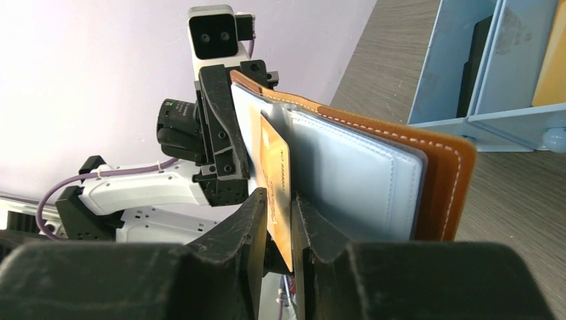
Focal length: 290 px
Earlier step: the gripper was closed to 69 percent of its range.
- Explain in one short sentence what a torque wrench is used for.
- A torque wrench is used to tighten a bolt or nut to a set torque.
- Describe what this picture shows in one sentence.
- A wrist-camera view shows dark gripper fingers at a wallet-like item with a brown edge and pale panels, with a white and black robot arm behind it and a light blue container on a wood-look surface.
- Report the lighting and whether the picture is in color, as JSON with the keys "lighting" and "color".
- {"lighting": "bright enough to see clearly", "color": true}
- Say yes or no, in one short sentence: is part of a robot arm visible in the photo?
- Yes, a white and black robot arm is visible.
- Distance of the point at (273, 167) from the lens? Measure in centimetres. Answer in a sentence.
- The distance from the camera to the point at (273, 167) is 13.2 cm.
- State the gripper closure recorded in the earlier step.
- 69 percent
